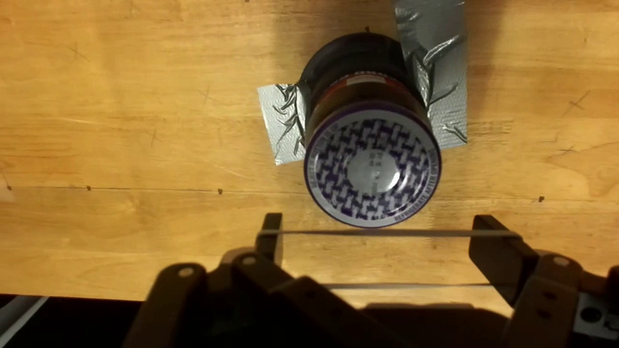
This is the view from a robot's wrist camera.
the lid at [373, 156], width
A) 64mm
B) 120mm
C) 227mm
A)
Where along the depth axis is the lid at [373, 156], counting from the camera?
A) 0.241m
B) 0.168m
B)
